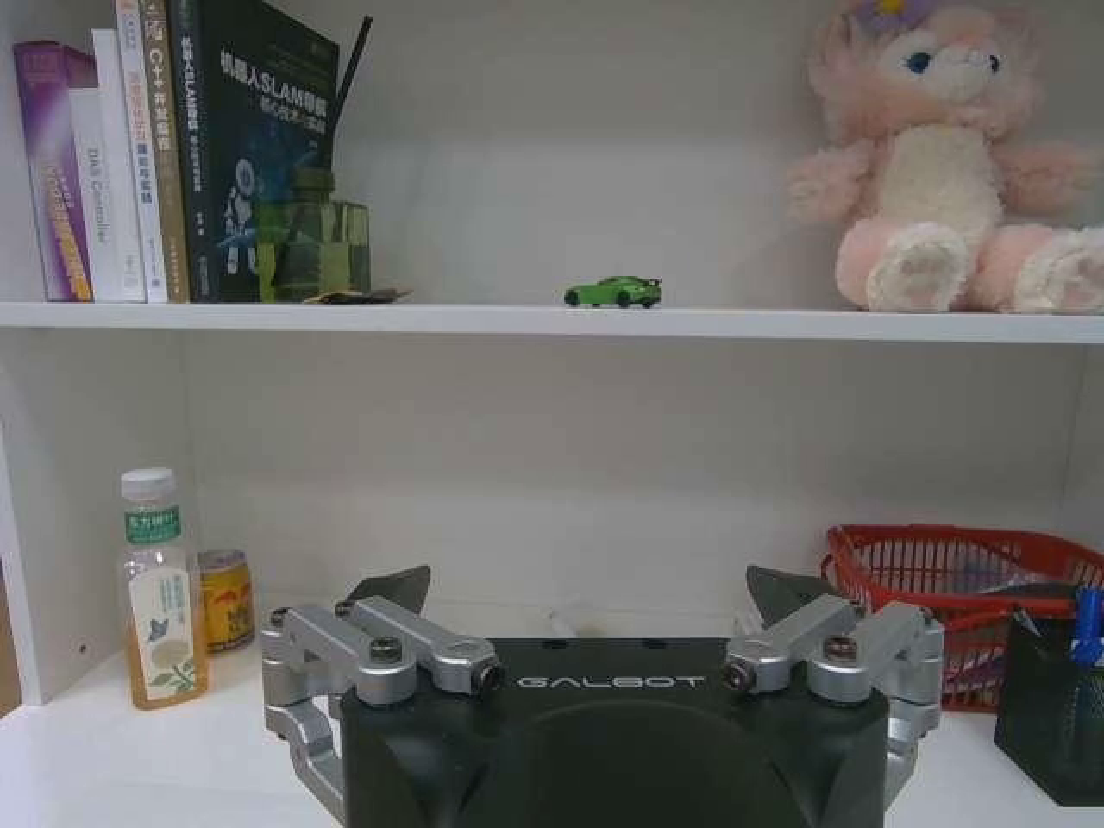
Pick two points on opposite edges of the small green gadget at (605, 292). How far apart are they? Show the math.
Real size ~ 8.0 cm
Edges: (564, 292), (661, 292)
Size in the image = 661 - 564 = 97 px
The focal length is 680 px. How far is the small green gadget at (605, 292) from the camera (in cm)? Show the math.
Depth = focal length * real size / size in the image = 680 * 8.0 / 97 = 56.1 cm
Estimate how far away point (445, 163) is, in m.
0.699
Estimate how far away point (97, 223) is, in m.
0.558
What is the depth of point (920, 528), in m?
0.718
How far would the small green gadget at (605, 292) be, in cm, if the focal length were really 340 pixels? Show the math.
Depth = focal length * real size / size in the image = 340 * 8.0 / 97 = 28.0 cm
